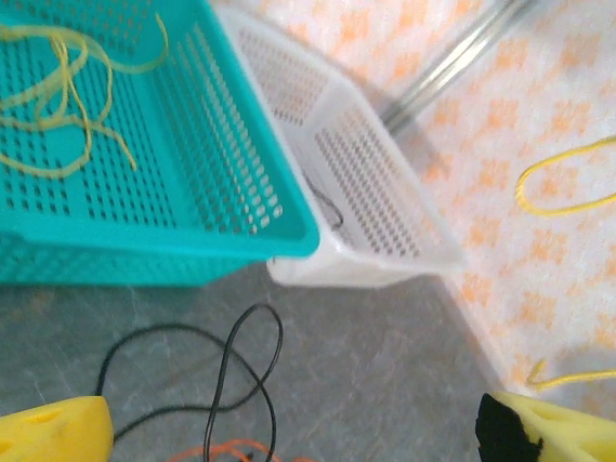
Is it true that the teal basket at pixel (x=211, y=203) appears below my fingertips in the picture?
no
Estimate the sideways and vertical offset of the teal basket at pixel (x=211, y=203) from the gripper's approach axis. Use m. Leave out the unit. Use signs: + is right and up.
-0.073, -0.050
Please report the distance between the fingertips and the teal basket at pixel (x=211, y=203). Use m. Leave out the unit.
0.307
